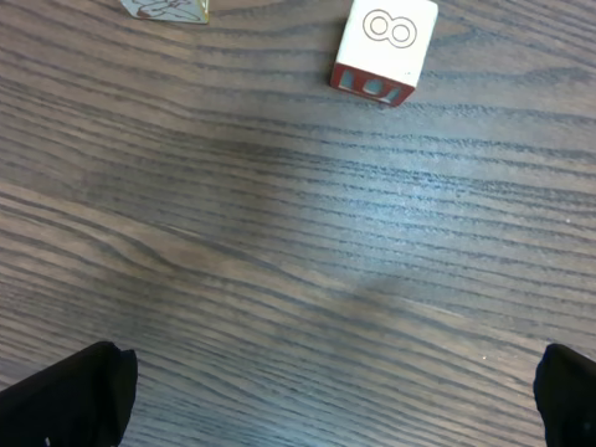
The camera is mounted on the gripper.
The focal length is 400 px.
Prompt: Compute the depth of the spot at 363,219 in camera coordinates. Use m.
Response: ~0.171 m

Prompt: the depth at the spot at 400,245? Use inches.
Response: ~6.8 in

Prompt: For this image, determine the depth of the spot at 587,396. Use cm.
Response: ~7.3 cm

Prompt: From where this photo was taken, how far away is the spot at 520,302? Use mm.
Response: ~172 mm

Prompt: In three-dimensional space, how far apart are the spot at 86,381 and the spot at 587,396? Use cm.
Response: ~9.7 cm

